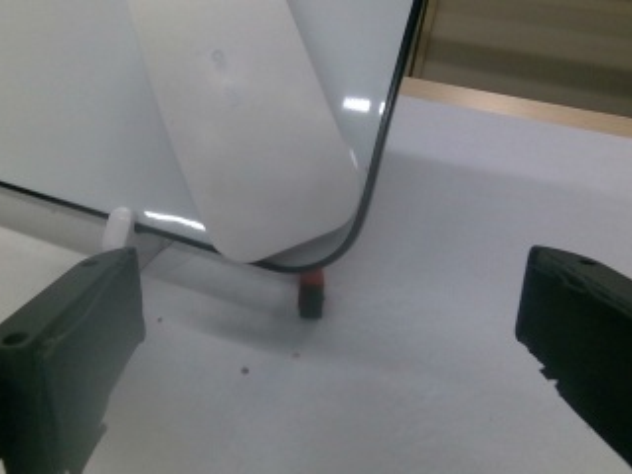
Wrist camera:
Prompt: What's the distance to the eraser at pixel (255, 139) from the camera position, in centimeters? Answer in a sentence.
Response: The depth of the eraser at pixel (255, 139) is 15.6 cm.

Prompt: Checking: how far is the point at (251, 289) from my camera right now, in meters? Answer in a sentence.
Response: The z-distance from the camera to the point at (251, 289) is 0.205 m.

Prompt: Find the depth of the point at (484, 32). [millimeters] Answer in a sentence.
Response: Along the camera's viewing axis, the point at (484, 32) is 1356 mm out.

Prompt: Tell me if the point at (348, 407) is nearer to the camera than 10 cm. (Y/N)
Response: N

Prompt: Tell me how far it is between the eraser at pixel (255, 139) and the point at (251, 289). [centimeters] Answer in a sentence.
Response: Taking depth into account, the eraser at pixel (255, 139) and the point at (251, 289) are 7.8 cm apart.

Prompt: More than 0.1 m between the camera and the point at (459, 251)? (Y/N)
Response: Y

